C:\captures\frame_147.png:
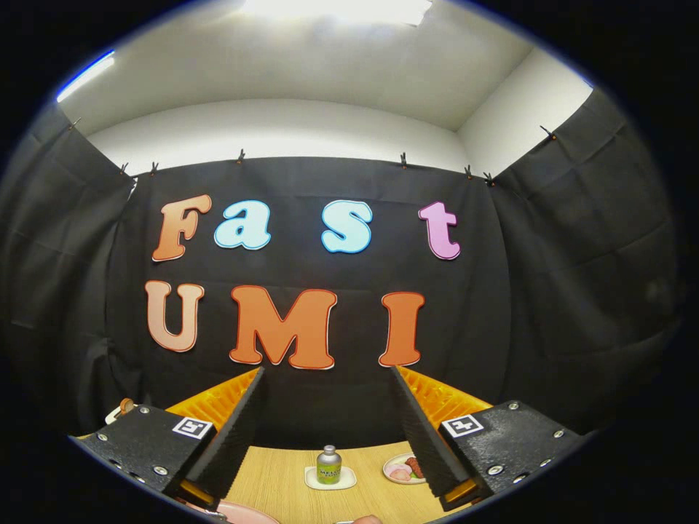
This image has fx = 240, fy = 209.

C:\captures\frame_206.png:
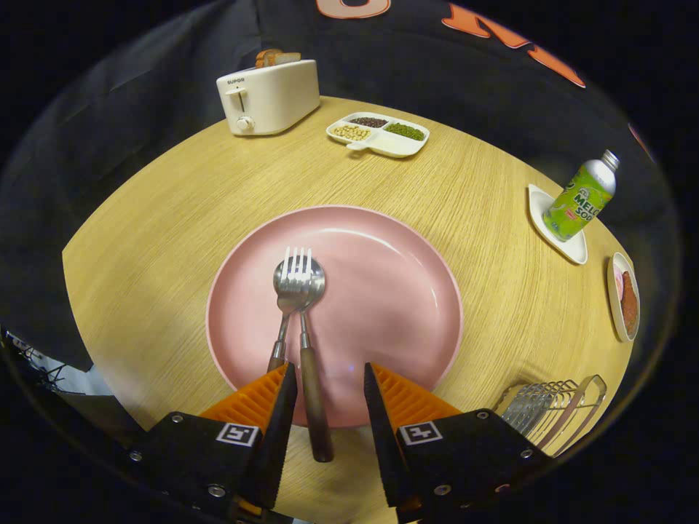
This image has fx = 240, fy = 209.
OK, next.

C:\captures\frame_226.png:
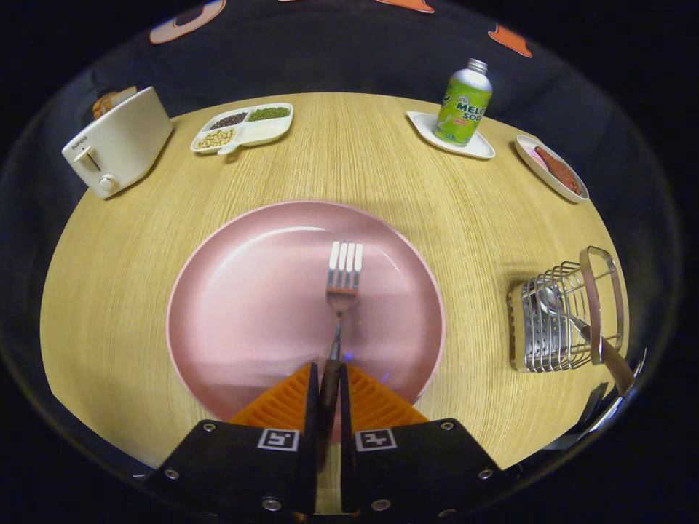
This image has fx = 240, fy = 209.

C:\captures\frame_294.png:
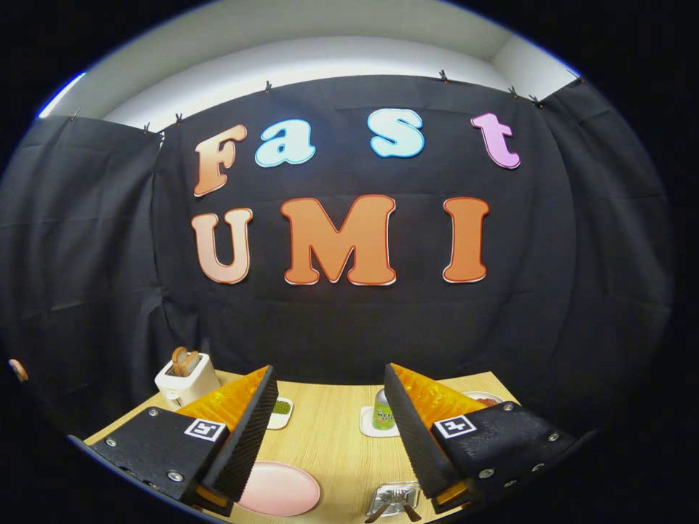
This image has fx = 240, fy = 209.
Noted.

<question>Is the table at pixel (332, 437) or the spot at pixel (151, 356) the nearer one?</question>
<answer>the table at pixel (332, 437)</answer>
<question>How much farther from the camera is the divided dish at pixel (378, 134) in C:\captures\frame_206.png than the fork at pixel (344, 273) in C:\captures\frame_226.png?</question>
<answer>14.3 centimeters</answer>
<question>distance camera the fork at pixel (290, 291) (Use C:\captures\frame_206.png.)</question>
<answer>about 18.6 centimeters</answer>
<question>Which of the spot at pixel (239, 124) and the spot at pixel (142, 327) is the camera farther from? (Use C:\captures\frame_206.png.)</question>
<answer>the spot at pixel (239, 124)</answer>
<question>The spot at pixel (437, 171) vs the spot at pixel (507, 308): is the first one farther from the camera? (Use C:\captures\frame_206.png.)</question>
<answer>yes</answer>
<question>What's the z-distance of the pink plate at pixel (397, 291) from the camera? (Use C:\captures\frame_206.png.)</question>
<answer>about 19.4 centimeters</answer>
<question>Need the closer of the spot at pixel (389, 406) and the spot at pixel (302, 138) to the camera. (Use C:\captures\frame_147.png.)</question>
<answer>the spot at pixel (389, 406)</answer>
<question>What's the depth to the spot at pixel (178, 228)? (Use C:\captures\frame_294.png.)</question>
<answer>about 78.9 centimeters</answer>
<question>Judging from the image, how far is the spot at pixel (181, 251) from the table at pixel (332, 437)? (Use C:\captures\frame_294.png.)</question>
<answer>about 92.2 centimeters</answer>
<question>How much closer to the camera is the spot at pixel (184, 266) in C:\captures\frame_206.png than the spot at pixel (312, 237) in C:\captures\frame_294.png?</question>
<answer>49.9 centimeters</answer>
